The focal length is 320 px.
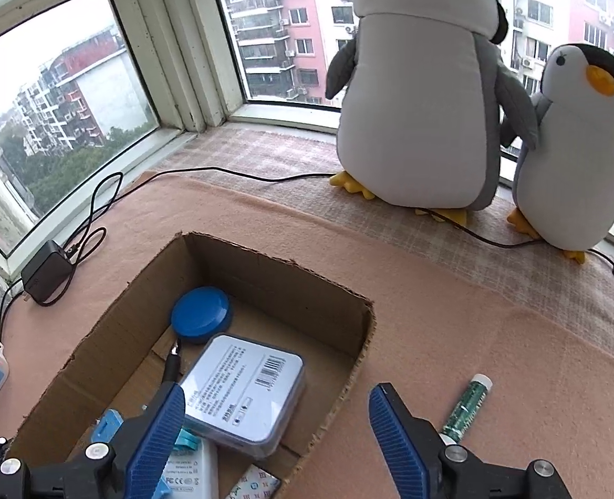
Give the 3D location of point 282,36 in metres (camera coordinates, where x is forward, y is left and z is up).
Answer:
(0.421, 0.027, 0.331)

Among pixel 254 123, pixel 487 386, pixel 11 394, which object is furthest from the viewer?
pixel 254 123

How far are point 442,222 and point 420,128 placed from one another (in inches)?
4.08

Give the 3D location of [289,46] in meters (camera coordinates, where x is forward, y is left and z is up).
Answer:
(0.431, 0.018, 0.317)

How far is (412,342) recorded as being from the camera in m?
0.229

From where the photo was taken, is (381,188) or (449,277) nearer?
(449,277)

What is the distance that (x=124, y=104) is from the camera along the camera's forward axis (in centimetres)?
45.2

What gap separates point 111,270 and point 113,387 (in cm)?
15.7

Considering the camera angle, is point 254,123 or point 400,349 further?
point 254,123

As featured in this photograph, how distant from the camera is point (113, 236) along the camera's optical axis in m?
0.366

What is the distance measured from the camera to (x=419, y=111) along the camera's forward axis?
0.253m

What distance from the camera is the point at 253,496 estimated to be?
150 millimetres

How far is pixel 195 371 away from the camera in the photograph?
0.610ft

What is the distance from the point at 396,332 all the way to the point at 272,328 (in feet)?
0.314

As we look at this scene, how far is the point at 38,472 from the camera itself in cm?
4.7

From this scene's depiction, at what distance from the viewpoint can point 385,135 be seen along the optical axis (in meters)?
0.284

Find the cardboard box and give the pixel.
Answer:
[357,357]

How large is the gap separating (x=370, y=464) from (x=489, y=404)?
0.097m
